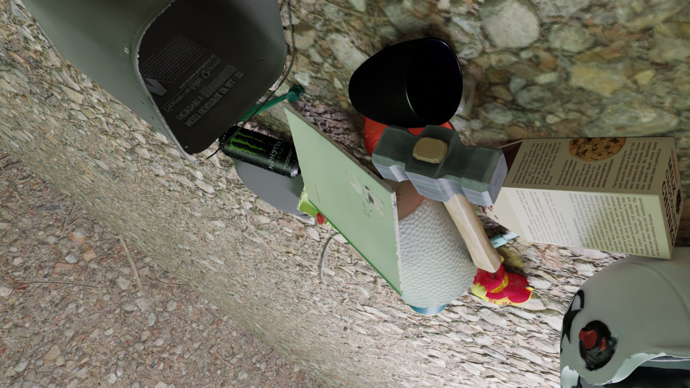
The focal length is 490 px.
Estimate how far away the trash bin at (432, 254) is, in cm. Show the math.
Edge pixels: (410, 184), (424, 310)
Actual size parallel to the image plane ≈ 18.3 cm
Size in pixels = √((424 - 410)² + (310 - 184)²) = 127 px
Depth = focal length · actual size / size in pixels = 490 · 18.3 / 127 = 70.6 cm
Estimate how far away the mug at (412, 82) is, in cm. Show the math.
Edge pixels: (348, 83), (463, 82)
Actual size parallel to the image plane ≈ 11.9 cm
Size in pixels = √((463 - 348)² + (83 - 82)²) = 115 px
Depth = focal length · actual size / size in pixels = 490 · 11.9 / 115 = 50.7 cm
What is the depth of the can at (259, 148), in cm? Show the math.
Edge pixels: (218, 139), (299, 165)
Actual size parallel to the image plane ≈ 13.6 cm
Size in pixels = √((299 - 218)² + (165 - 139)²) = 85 px
Depth = focal length · actual size / size in pixels = 490 · 13.6 / 85 = 78.4 cm
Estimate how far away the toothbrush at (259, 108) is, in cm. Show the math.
Edge pixels: (237, 121), (304, 89)
Actual size parallel to the image plane ≈ 11.0 cm
Size in pixels = √((304 - 237)² + (121 - 89)²) = 74 px
Depth = focal length · actual size / size in pixels = 490 · 11.0 / 74 = 72.8 cm
